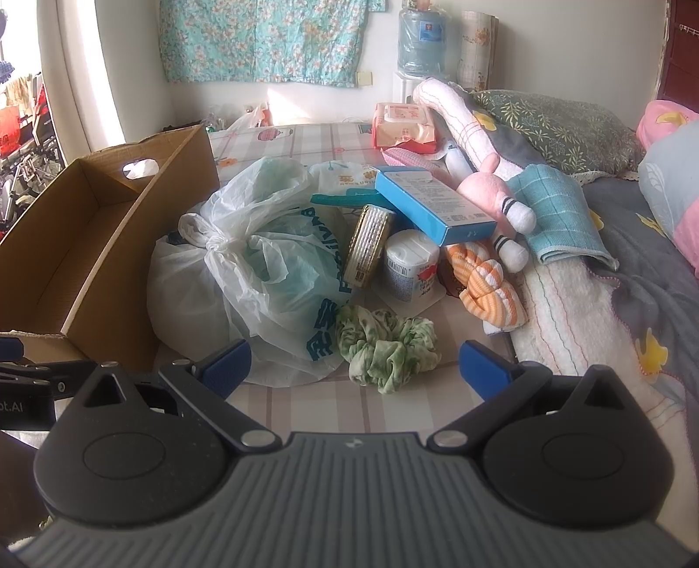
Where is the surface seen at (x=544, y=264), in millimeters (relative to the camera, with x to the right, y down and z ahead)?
(132, -3, 202)

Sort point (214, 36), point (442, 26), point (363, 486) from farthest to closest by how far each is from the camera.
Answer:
point (214, 36)
point (442, 26)
point (363, 486)

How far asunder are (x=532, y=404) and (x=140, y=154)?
1.756 ft

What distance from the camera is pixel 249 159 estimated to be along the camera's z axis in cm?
57.7

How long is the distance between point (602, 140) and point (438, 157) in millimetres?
402

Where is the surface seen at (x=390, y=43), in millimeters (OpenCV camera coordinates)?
(226, -1464, 1760)

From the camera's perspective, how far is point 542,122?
50.6 cm

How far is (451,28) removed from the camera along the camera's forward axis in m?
1.435

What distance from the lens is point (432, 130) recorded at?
55.2 centimetres

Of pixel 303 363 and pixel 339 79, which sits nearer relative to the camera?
pixel 303 363

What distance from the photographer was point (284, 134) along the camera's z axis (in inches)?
25.85

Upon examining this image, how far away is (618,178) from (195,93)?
247.7 centimetres

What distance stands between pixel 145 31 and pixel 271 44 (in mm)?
915

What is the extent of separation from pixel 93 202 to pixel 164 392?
526 millimetres

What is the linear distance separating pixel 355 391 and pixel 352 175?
0.701 feet

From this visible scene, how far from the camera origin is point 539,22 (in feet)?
4.633

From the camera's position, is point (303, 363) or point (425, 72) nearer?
point (303, 363)

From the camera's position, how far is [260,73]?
1876 millimetres

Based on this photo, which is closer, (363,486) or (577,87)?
(363,486)

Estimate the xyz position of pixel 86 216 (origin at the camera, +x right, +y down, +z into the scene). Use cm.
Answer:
(-42.7, -8.2, 38.5)

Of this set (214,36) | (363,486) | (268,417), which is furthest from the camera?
(214,36)

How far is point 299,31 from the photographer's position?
169.6 cm

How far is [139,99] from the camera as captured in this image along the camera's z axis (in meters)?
1.553
